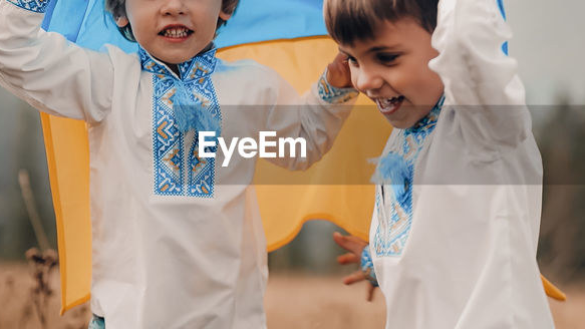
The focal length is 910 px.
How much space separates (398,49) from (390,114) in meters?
0.22

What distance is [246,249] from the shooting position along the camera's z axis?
3.13 metres

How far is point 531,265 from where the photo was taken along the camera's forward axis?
245cm

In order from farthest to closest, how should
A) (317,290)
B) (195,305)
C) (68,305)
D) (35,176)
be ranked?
1. (35,176)
2. (317,290)
3. (68,305)
4. (195,305)

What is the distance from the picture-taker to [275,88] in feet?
10.7

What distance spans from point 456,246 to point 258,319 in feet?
2.97

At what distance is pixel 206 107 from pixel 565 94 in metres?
56.9

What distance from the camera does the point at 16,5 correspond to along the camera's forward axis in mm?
2940

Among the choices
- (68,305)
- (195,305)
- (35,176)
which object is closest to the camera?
(195,305)

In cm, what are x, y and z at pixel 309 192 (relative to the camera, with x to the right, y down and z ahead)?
(7, 11, 376)

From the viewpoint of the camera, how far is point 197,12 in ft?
10.2

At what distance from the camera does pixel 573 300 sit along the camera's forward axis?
11805 mm

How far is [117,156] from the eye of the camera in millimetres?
3110

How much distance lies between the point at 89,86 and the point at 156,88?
217mm

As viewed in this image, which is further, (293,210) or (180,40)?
(293,210)

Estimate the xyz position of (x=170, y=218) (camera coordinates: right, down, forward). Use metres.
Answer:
(-0.40, 0.17, 3.00)

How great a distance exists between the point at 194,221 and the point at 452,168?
0.96 metres

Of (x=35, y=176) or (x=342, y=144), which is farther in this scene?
(x=35, y=176)

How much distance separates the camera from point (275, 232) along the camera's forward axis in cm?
374

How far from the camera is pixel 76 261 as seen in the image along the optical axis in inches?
141

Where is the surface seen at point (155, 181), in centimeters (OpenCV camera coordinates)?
(-45, 5, 304)

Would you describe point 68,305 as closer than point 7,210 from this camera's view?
Yes

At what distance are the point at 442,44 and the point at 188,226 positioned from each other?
112cm
